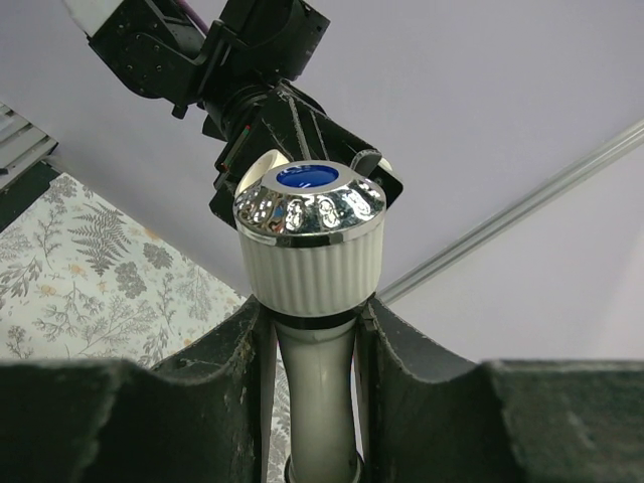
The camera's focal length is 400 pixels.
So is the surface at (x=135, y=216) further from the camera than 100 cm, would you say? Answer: No.
